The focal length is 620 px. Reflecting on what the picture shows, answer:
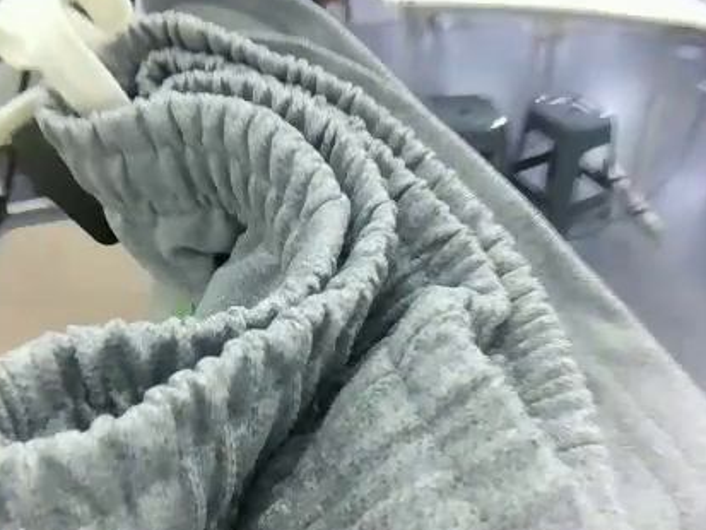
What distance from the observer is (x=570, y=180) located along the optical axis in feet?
6.637

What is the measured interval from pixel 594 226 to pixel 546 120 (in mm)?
471

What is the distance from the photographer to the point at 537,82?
3.208 m

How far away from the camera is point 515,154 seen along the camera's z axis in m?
2.208

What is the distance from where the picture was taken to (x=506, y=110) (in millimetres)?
2951

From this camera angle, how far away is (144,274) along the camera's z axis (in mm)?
699

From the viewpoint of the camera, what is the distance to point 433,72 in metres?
3.305

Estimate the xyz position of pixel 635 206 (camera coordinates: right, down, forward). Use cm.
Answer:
(110.5, -24.7, 225.7)

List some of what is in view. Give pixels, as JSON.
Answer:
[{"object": "gathered waistband", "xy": [303, 344]}]

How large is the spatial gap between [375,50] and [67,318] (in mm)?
3214

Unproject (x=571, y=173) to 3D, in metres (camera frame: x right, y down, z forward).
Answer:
(0.744, -0.318, 2.011)

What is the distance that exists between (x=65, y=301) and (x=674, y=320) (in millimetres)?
1815

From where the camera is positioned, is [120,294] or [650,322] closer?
[120,294]

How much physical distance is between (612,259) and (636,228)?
0.782 feet

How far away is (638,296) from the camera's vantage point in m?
1.921

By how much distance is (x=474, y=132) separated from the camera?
1918 mm

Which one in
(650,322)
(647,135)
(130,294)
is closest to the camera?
(130,294)
